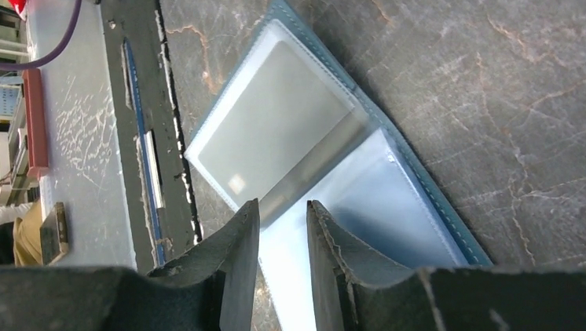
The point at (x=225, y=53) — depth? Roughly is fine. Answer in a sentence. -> The z-distance from the camera to the point at (x=225, y=53) is 0.22 m.
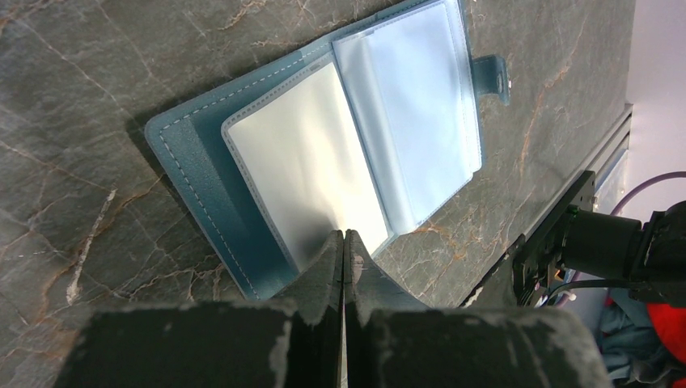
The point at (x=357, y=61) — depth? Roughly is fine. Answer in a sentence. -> The z-distance from the camera to the point at (x=357, y=61) is 0.14 m.
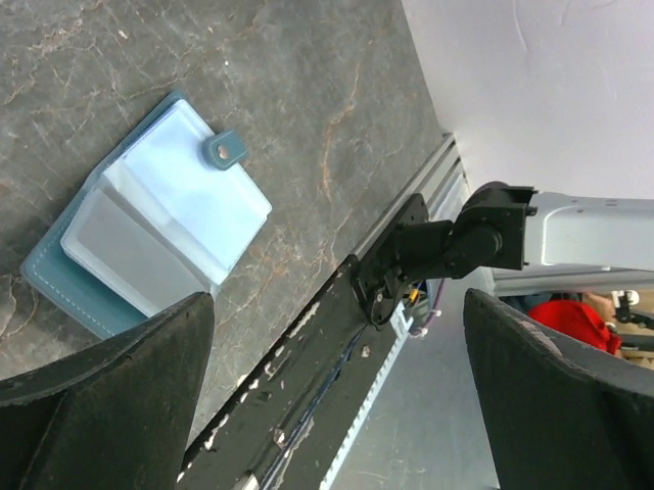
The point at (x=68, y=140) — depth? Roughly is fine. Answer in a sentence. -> The z-distance from the camera to the point at (x=68, y=140) is 0.23 m.
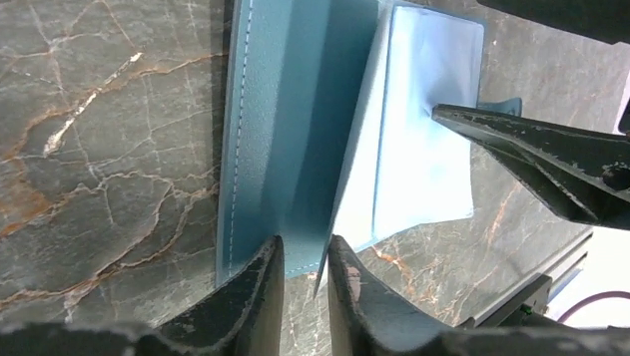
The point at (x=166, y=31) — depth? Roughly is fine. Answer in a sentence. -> The z-distance from the camera to the point at (x=166, y=31) is 0.11 m.
